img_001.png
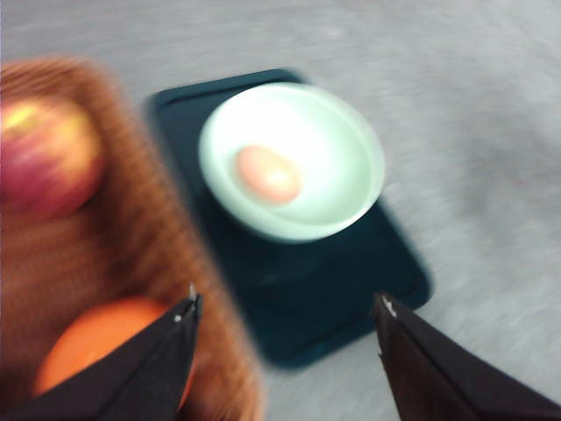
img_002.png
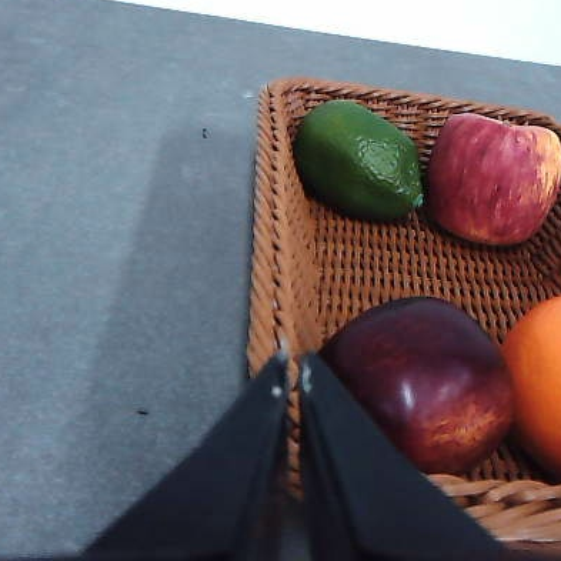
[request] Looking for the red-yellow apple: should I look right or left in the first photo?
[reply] Left
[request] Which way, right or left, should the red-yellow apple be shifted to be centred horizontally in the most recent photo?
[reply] Left
